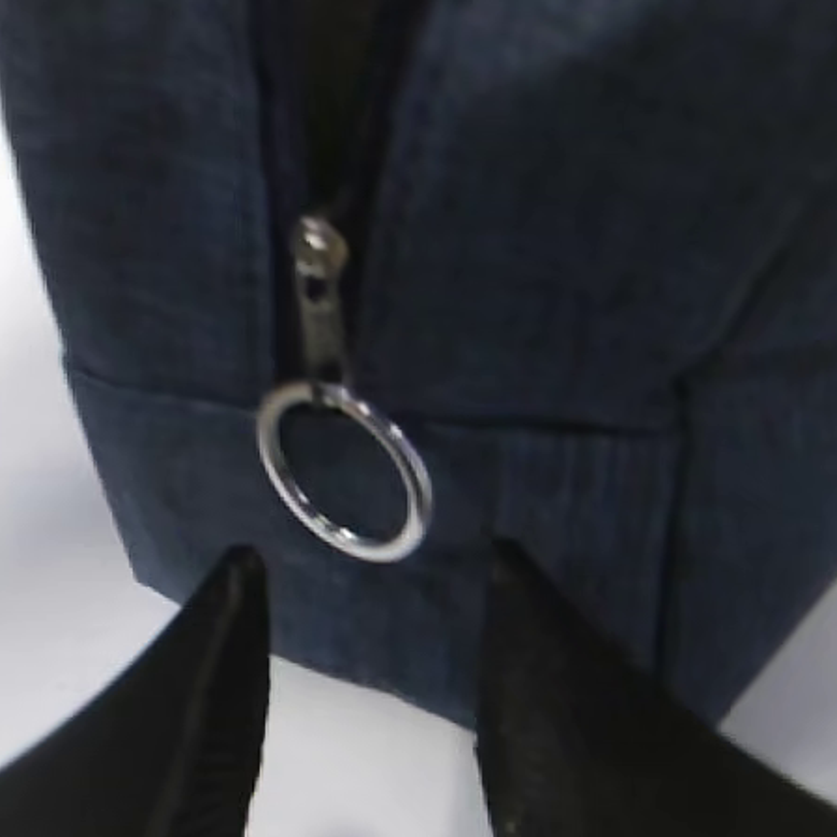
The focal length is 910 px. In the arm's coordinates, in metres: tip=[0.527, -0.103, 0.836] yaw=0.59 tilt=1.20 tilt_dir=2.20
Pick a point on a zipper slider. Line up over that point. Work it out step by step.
Zipper slider: pixel (318, 299)
Where the gripper would land: (397, 820)
Error right in the picture ≈ -0.003 m
Error up in the picture ≈ 0.027 m
Picture right, in the arm's axes = (cos(yaw), sin(yaw)) = (cos(0.59), sin(0.59)) = (0.831, 0.556)
Picture up, in the arm's axes = (-sin(yaw), cos(yaw)) = (-0.556, 0.831)
Move = error right × picture right + error up × picture up = -0.003 × (0.831, 0.556) + 0.027 × (-0.556, 0.831) = (-0.018, 0.021) m
Goal = tip + move = (0.527, -0.103) + (-0.018, 0.021) = (0.509, -0.082) m
Distance to move = √((-0.018)² + 0.021²) = 0.028 m
Lined up to begin with (within 0.02 m)? 0.028 ≥ 0.02, so no
